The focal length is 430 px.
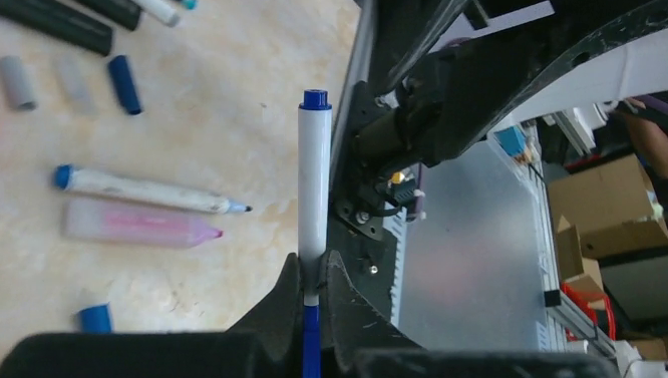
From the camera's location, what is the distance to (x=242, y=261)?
32.8 cm

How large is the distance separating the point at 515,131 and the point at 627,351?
49.2 cm

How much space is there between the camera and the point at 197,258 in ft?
0.986

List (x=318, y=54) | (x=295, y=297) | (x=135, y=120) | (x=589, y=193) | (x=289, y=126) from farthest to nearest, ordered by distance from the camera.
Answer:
(x=589, y=193)
(x=318, y=54)
(x=289, y=126)
(x=135, y=120)
(x=295, y=297)

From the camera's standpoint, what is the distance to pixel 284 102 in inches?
16.83

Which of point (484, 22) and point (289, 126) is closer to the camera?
point (484, 22)

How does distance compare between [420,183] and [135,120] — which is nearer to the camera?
[135,120]

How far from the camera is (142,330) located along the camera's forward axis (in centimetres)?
25.7

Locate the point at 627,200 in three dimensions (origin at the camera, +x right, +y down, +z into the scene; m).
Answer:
(2.236, 0.087, 3.373)

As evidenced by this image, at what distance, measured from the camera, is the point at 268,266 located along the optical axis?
0.345 metres

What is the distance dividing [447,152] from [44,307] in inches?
9.11

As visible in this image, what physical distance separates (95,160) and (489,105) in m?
0.238

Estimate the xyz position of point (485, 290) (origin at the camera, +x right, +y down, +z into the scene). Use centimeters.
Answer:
(20.9, 14.0, 60.2)

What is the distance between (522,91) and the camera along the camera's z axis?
220mm

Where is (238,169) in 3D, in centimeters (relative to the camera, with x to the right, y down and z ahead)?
(-7.9, -1.6, 35.6)

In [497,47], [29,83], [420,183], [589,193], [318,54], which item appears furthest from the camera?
[589,193]

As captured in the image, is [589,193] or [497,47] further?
[589,193]

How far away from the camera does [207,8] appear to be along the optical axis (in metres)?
0.393

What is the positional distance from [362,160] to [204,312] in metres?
0.238

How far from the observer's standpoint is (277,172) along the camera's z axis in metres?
0.388

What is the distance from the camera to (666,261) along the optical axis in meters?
3.746

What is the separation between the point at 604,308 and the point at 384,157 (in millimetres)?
2923

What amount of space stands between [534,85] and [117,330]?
265mm
